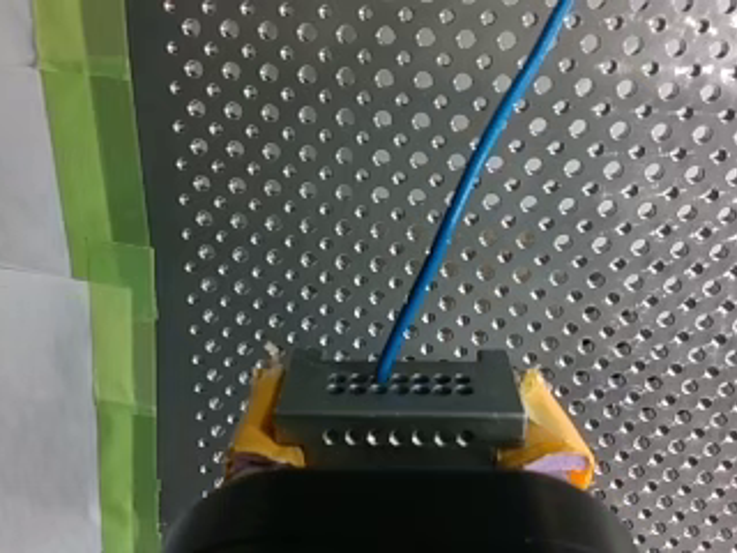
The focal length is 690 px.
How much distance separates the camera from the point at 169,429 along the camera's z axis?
0.449 metres

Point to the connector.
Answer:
(404, 392)

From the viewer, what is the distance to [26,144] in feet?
1.300

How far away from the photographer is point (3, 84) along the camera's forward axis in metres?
0.387

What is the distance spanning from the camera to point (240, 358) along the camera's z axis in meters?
0.424

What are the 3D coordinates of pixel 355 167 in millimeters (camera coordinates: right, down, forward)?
(-7, -59, 374)

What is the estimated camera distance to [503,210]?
0.371m

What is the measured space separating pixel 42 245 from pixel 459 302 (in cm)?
24.7

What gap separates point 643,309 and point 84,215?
32.0cm

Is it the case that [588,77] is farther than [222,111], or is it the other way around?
[222,111]

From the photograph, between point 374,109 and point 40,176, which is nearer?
point 374,109

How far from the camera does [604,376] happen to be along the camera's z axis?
39.6 cm

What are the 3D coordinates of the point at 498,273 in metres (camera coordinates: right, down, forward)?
(0.072, -0.002, 0.383)

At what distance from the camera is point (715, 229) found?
359mm

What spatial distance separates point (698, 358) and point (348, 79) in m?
0.246

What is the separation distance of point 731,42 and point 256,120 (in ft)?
0.779

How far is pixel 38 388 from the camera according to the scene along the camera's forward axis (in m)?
0.457

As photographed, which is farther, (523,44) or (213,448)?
(213,448)
